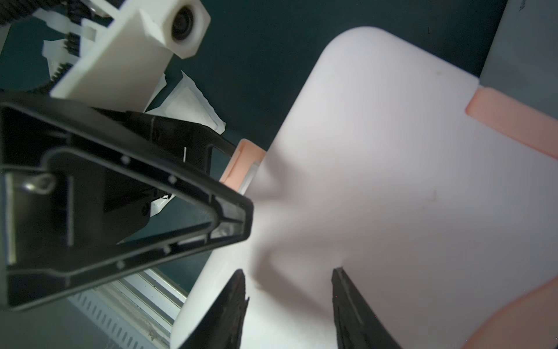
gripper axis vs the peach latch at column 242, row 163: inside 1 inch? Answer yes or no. No
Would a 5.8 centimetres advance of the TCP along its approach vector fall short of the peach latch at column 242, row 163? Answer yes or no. Yes
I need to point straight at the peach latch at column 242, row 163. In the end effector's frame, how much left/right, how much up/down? Left: 3.4 centimetres, then up: 2.2 centimetres
